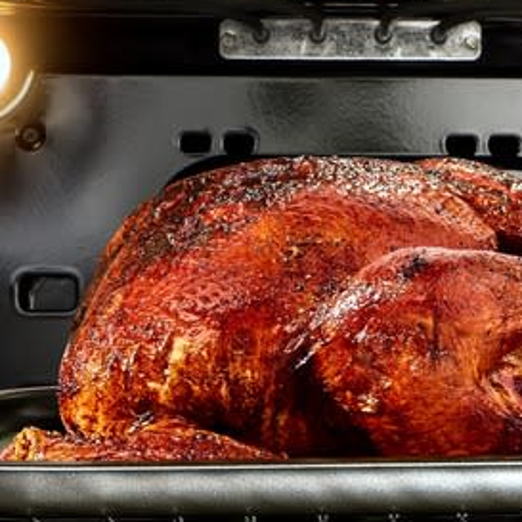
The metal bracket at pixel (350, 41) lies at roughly 0.84 metres from the camera.
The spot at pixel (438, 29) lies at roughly 0.85 metres from the camera.
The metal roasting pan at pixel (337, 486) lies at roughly 0.64 metres from the camera.
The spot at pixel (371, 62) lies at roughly 0.85 metres from the camera.
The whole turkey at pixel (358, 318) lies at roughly 0.68 metres from the camera.
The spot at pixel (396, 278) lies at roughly 0.68 metres from the camera.
